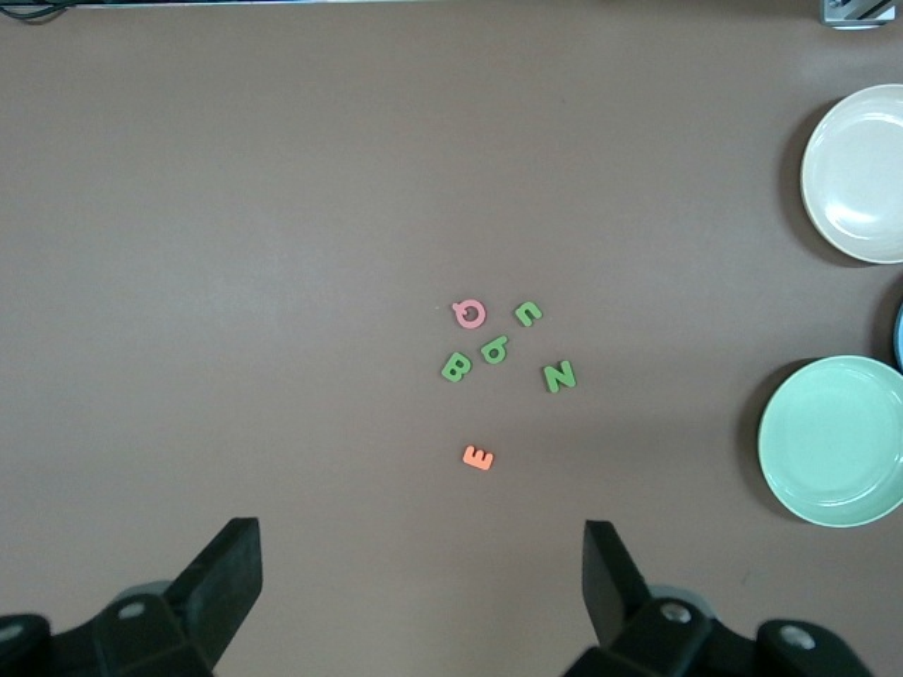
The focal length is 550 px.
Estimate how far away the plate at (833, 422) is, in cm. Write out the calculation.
True size ≈ 19.5 cm
Edges: (831, 358), (831, 525)
Size in the image = 525 - 358 = 167 px
Depth = focal length · true size / size in the image = 550 · 19.5 / 167 = 64.2 cm
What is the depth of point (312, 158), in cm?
62.1
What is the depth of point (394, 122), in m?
0.621
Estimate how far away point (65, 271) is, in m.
0.621
